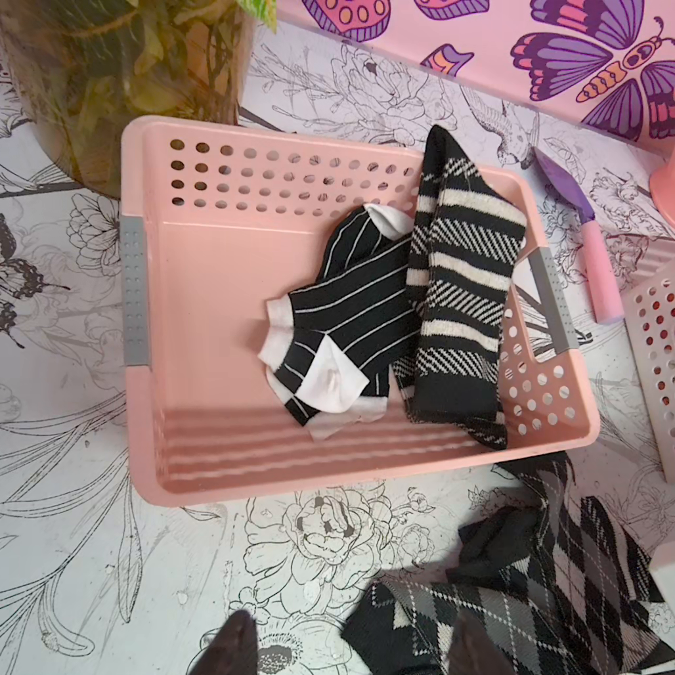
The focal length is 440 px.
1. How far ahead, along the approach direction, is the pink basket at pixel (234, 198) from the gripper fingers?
0.279 m
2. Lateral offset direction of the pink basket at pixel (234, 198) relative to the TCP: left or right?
left
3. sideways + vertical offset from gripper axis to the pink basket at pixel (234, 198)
0.087 m left, 0.057 m up
